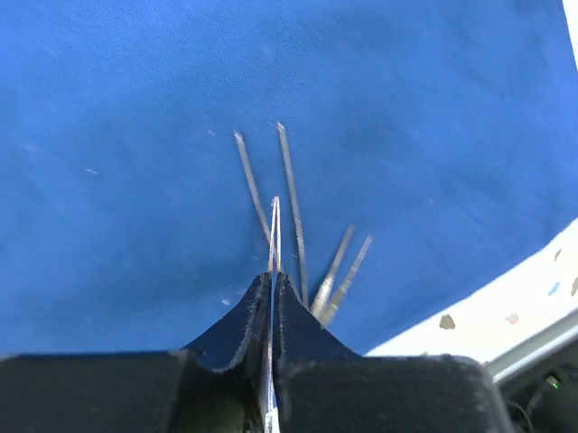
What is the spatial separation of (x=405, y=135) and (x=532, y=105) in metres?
0.07

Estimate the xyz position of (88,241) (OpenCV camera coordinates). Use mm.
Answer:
(-89, 9, 151)

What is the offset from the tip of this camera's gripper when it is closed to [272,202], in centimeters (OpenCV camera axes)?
(-0.3, -3.3, 2.3)

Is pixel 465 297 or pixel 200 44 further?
pixel 465 297

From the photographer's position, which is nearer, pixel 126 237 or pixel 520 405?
pixel 126 237

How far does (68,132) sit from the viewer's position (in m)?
0.14

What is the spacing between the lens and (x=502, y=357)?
0.926ft

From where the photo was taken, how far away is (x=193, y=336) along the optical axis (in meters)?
0.18

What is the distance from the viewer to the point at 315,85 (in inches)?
6.24

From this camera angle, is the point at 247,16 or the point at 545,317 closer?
the point at 247,16

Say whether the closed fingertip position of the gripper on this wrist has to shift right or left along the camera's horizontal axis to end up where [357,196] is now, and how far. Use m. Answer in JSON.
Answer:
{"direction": "right", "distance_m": 0.040}

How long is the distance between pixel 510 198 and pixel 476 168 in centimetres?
3.0

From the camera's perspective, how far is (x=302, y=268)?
0.610 ft

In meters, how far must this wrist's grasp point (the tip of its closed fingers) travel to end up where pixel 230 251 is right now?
0.04

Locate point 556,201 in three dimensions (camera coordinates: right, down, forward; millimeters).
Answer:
(152, -10, 202)

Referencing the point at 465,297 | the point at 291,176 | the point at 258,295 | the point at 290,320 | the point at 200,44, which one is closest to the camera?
the point at 290,320

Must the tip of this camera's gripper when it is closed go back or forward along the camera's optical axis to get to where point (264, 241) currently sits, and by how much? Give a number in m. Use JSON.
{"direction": "forward", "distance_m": 0.028}

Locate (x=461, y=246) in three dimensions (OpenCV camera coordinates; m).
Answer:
(0.099, 0.016, 0.208)

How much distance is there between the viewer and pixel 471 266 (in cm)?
21.4

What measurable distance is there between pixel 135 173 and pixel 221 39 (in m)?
0.07

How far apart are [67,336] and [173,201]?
0.08 metres

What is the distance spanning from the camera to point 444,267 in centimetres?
21.1

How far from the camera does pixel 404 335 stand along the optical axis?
0.24 meters

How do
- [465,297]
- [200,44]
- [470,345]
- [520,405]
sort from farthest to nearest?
[520,405]
[470,345]
[465,297]
[200,44]

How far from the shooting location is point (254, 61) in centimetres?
14.8

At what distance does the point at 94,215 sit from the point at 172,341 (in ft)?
0.25

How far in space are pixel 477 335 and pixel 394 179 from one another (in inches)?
6.21
